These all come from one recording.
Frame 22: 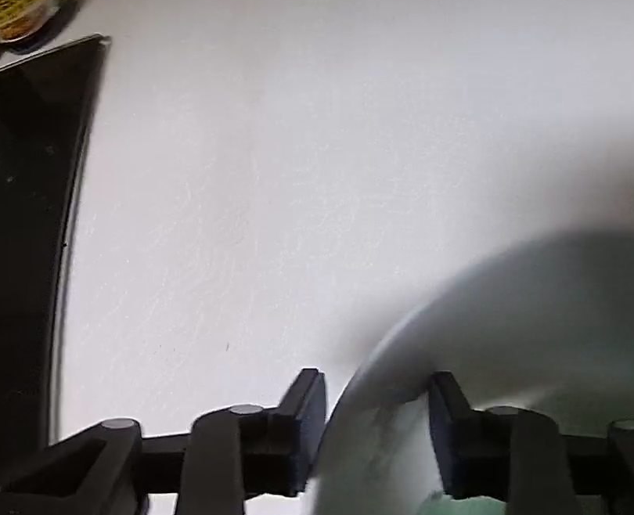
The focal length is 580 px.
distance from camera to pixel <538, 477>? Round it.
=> 3 inches.
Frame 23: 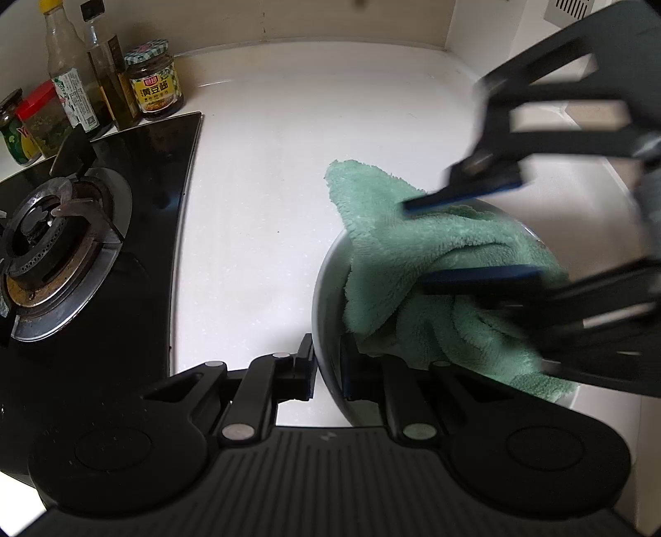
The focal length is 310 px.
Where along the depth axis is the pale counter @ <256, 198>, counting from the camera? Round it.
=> I'd say 10 inches.
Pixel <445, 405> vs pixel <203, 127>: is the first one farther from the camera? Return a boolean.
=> False
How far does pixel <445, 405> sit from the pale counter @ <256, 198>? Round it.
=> About 9 inches, straight-line.
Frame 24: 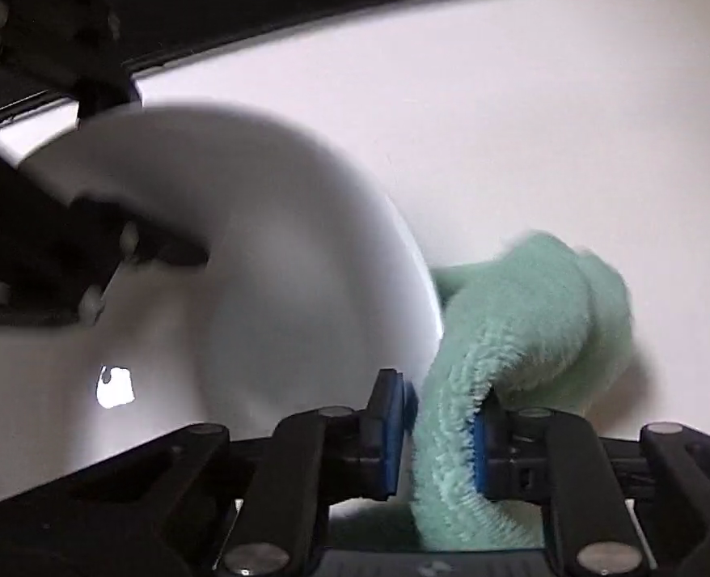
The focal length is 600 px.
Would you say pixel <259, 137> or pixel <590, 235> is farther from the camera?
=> pixel <590, 235>
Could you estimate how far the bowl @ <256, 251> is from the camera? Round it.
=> That's 8 inches.
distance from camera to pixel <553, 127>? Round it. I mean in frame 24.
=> That's 11 inches.
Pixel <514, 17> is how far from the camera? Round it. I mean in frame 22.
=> Depth: 10 inches.
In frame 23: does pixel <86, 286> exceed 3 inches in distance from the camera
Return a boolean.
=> True
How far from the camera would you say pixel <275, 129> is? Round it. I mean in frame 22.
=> Roughly 10 inches from the viewpoint.
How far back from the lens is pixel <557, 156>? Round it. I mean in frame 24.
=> It's about 10 inches away.
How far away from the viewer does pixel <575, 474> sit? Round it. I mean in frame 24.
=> I'd say 3 inches.
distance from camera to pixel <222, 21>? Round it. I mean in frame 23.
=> Close to 12 inches.
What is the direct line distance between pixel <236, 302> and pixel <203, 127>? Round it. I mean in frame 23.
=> I get 9 inches.
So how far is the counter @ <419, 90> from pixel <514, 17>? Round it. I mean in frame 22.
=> 3 inches
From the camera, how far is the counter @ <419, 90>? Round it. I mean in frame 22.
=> The camera is 10 inches from the counter @ <419, 90>.
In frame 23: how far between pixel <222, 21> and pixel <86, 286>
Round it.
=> approx 14 inches
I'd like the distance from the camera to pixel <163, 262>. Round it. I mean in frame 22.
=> 10 inches from the camera.
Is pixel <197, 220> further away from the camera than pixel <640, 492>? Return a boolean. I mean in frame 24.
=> True
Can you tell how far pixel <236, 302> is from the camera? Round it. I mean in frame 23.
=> Around 8 inches.
